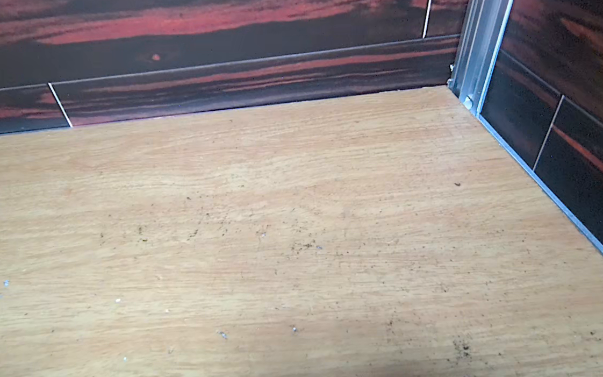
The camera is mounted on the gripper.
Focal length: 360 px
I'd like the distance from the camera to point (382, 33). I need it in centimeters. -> Its depth is about 45.1 cm.
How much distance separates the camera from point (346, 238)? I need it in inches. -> I'd estimate 10.9 in.
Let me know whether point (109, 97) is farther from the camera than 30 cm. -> Yes.
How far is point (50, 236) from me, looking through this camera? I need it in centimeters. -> Approximately 28.4 cm.
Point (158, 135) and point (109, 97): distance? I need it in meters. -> Best guess: 0.108 m.
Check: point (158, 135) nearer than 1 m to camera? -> Yes.
